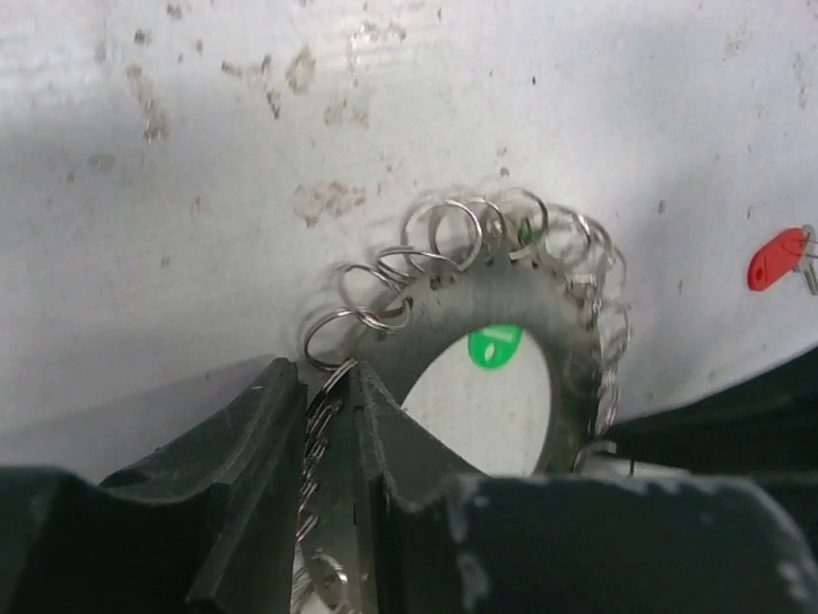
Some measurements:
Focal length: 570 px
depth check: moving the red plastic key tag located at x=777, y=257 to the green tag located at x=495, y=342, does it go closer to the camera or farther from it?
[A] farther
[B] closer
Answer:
B
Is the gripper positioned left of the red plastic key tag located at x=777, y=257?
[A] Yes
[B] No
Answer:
A
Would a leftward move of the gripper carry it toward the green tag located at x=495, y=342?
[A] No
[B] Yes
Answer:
A
